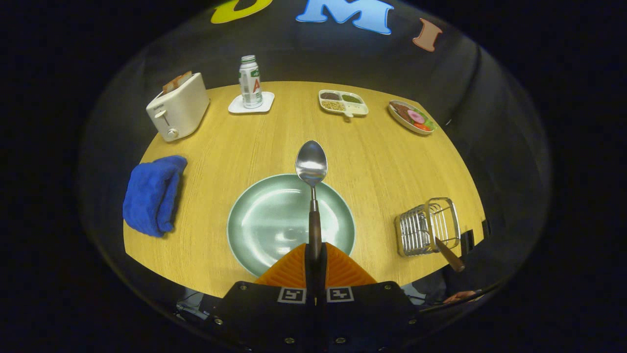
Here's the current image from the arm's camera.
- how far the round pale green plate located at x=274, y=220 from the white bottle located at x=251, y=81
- Around 0.365m.
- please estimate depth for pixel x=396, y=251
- Around 0.242m.
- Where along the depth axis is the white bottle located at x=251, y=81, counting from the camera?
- Around 0.286m.
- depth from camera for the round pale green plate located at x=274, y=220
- Around 0.242m.
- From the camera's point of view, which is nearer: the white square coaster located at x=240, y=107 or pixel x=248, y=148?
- Pixel x=248, y=148.
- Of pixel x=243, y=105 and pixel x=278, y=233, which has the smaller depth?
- Pixel x=278, y=233.
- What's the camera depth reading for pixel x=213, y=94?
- Around 0.410m.
